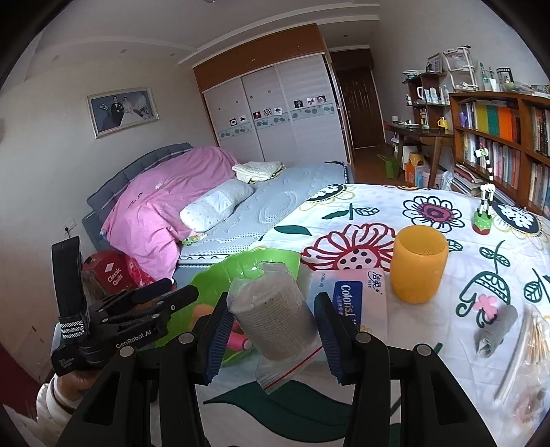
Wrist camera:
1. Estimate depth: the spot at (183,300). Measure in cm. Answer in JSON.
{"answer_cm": 19.8}
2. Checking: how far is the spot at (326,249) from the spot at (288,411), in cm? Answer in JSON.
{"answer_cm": 26.9}
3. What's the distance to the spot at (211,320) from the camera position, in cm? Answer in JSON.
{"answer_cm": 8.7}
